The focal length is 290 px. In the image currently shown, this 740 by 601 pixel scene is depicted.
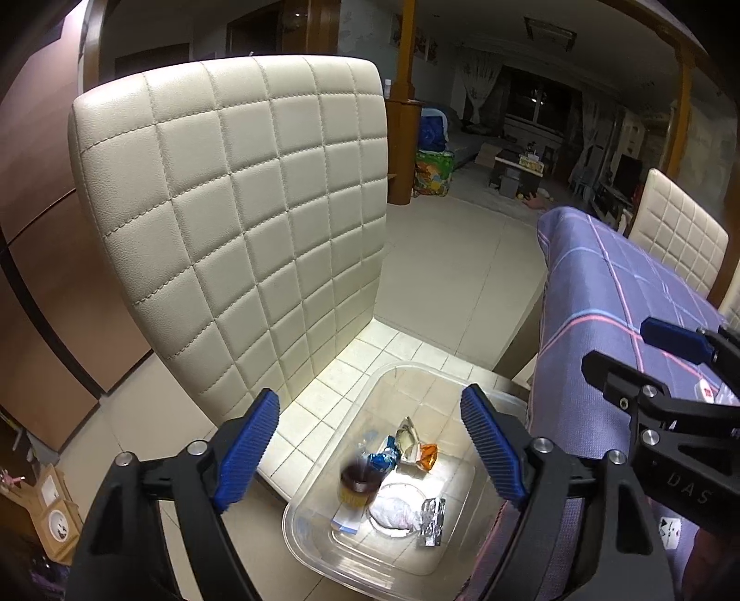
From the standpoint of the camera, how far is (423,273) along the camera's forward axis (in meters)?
1.536

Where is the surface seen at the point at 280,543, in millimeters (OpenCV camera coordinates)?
(-254, 653, 582)

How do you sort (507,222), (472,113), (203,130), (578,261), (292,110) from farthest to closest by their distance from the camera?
(472,113), (507,222), (578,261), (292,110), (203,130)

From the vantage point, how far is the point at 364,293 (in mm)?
508

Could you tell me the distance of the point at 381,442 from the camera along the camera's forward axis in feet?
1.239

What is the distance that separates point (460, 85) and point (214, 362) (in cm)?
617.1

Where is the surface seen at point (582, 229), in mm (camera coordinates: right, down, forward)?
(374, -149, 381)

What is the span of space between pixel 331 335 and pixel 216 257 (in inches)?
11.07

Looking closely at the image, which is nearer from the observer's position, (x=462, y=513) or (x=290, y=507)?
(x=290, y=507)

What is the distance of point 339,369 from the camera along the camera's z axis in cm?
52.3

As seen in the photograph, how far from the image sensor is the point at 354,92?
0.276 m

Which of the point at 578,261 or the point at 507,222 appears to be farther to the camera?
the point at 507,222

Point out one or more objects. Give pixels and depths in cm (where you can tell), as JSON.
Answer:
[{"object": "silver foil packet", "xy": [433, 523], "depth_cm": 31.0}, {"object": "blue wrapper", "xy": [384, 458], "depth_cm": 35.7}, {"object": "orange wrapper", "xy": [428, 456], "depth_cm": 37.5}, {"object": "clear plastic bin", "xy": [419, 370]}, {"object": "blurred brown-and-yellow cup", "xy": [359, 486], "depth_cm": 31.2}, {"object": "white crumpled wad", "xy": [398, 511], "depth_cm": 31.2}]

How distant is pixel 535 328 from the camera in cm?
58.4

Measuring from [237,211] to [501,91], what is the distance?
20.046 feet

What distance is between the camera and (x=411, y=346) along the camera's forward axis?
0.572m

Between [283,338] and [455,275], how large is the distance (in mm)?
1356

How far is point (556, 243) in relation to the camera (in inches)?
16.22
